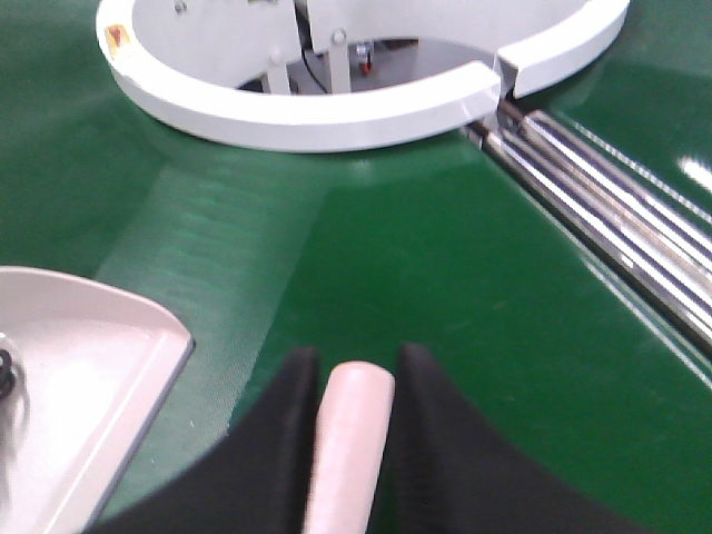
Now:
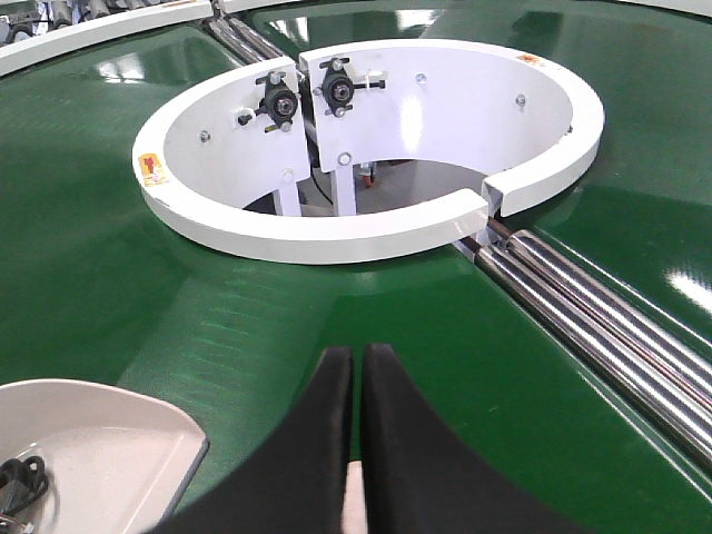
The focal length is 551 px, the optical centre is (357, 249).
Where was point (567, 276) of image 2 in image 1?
[585, 163]
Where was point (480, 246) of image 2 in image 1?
[488, 131]
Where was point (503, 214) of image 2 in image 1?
[516, 94]
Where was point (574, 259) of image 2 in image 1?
[593, 144]
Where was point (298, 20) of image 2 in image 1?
out of view
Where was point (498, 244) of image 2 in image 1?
[509, 128]
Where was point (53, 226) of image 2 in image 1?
[16, 108]
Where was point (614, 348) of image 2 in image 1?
[631, 242]
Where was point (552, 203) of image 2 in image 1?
[571, 81]
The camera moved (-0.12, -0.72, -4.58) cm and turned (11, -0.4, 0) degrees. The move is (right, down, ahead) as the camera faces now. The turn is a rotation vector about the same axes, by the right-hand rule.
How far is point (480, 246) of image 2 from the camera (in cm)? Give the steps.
In image 1: (488, 131)
Lens distortion: small
Without the rotation = (488, 131) rotated by (-11, 0.4, 0) degrees = (489, 238)
Shift in x = 489 - 480 = 9 px, too small to triangulate
Depth by eye: about 59.1 cm
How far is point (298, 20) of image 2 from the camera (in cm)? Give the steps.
In image 1: out of view, so can't triangulate
Depth by eye: about 132.7 cm
